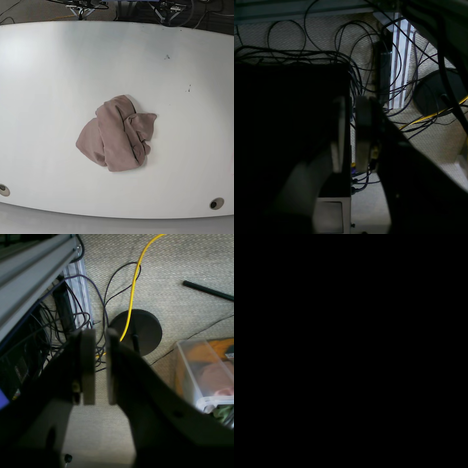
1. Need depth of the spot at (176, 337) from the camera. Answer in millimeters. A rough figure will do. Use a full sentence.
Along the camera's viewing axis, the spot at (176, 337) is 777 millimeters out.
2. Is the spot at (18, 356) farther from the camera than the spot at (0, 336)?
yep
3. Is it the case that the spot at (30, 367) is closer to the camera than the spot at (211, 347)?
yep
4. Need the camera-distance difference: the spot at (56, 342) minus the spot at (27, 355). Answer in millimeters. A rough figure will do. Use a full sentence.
Behind the spot at (27, 355), at a greater camera distance, sits the spot at (56, 342), by 148 millimeters.
